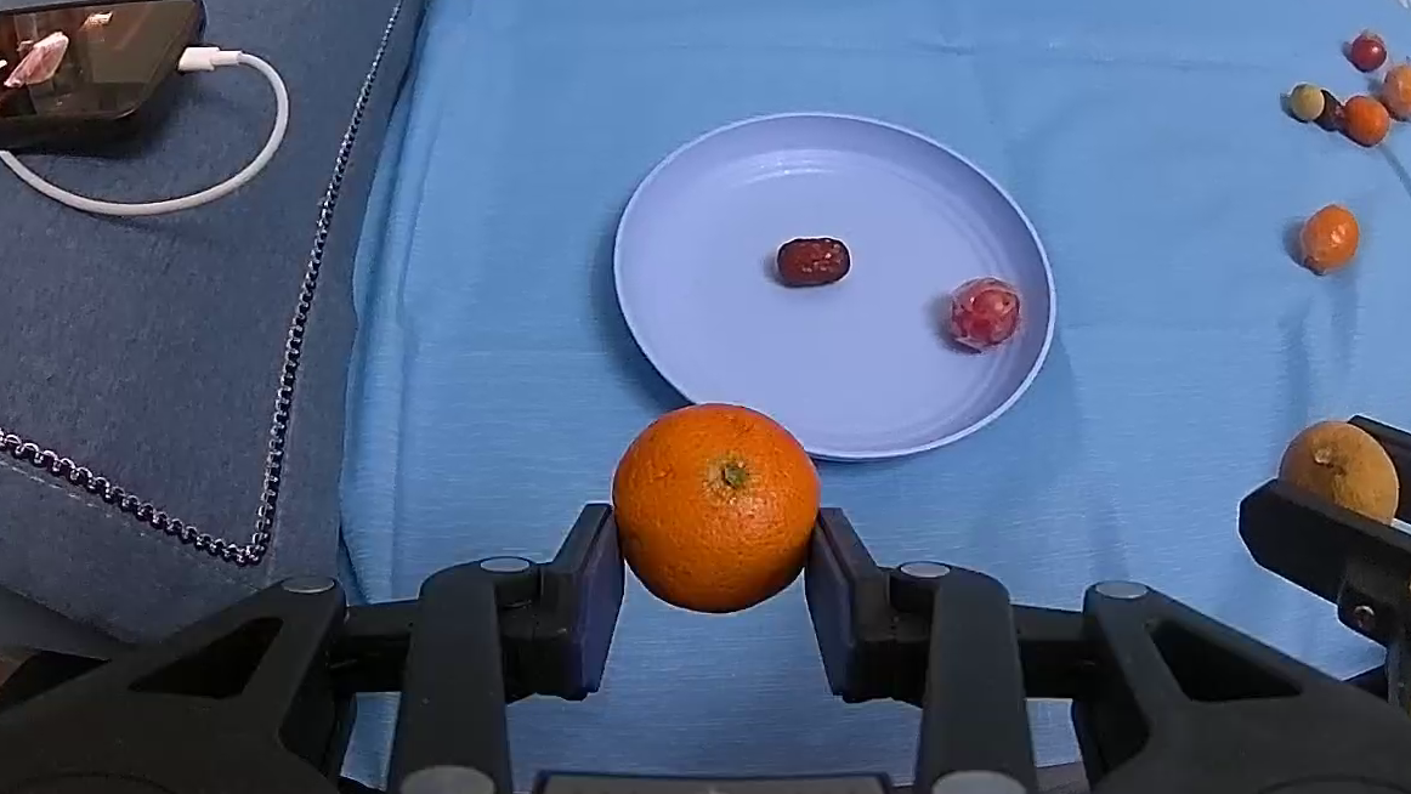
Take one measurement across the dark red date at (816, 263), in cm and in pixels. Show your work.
Physical span ≈ 3.8 cm
Opposite edges: (770, 263), (851, 263)
Span in the image = 851 - 770 = 81 px
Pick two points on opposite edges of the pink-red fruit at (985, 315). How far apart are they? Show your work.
Physical span ≈ 3.6 cm
Opposite edges: (945, 315), (1023, 315)
Span in the image = 1023 - 945 = 78 px
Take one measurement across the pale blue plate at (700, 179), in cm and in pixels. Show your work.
Physical span ≈ 20.5 cm
Opposite edges: (634, 191), (1039, 372)
Span in the image = sqrt((1039 - 634)^2 + (372 - 191)^2) = 444 px
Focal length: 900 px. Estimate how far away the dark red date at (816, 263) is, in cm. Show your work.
Depth = focal length * physical span / span in the image = 900 * 3.8 / 81 = 42.2 cm
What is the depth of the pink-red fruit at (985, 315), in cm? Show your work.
Depth = focal length * physical span / span in the image = 900 * 3.6 / 78 = 41.5 cm
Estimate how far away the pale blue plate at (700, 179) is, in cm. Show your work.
Depth = focal length * physical span / span in the image = 900 * 20.5 / 444 = 41.6 cm
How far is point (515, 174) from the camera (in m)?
0.467
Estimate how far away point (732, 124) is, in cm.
45.6
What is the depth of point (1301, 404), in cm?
38.6
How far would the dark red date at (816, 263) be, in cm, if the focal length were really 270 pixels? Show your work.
Depth = focal length * physical span / span in the image = 270 * 3.8 / 81 = 12.7 cm
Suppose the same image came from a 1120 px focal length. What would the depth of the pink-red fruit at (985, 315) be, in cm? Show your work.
Depth = focal length * physical span / span in the image = 1120 * 3.6 / 78 = 51.7 cm
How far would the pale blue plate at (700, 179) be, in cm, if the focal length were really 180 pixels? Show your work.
Depth = focal length * physical span / span in the image = 180 * 20.5 / 444 = 8.3 cm
